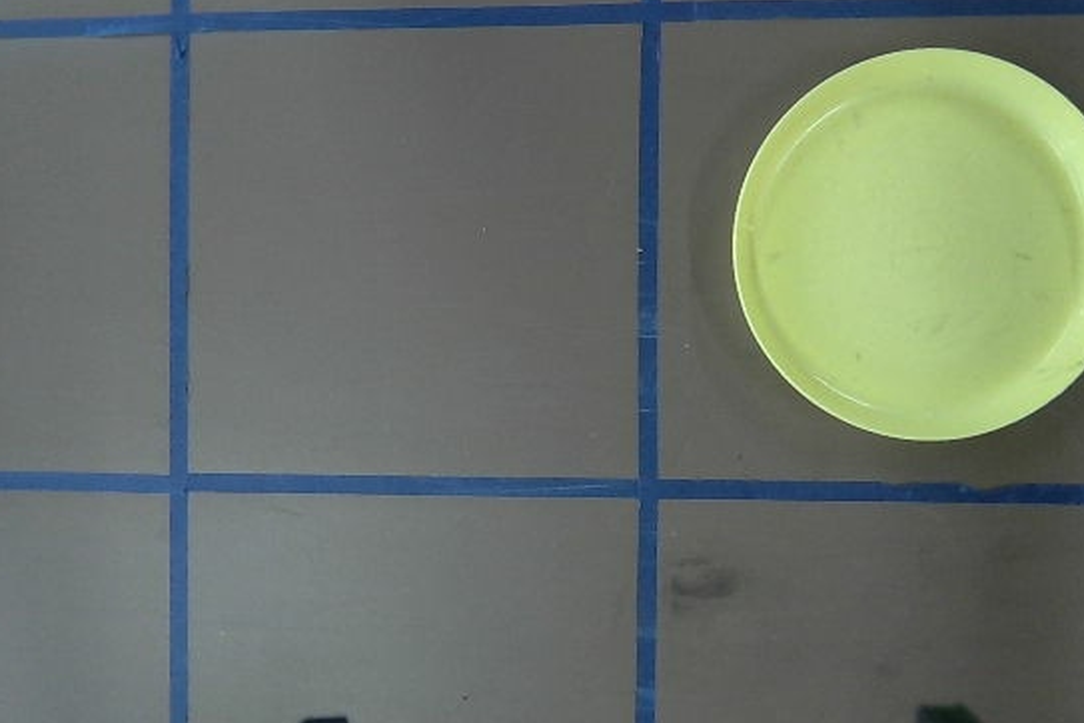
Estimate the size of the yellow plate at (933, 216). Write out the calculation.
Physical span: about 18.4 cm
Edges: (793, 383), (1071, 105)
Apparent span = sqrt((1071 - 793)^2 + (383 - 105)^2) = 393 px
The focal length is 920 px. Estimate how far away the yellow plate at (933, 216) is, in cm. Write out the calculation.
Depth = focal length * physical span / apparent span = 920 * 18.4 / 393 = 43.1 cm
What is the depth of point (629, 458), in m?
0.469
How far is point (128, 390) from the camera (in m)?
0.485
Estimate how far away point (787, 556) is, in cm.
46.5
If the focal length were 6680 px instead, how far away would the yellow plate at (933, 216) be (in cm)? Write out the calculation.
Depth = focal length * physical span / apparent span = 6680 * 18.4 / 393 = 312.8 cm
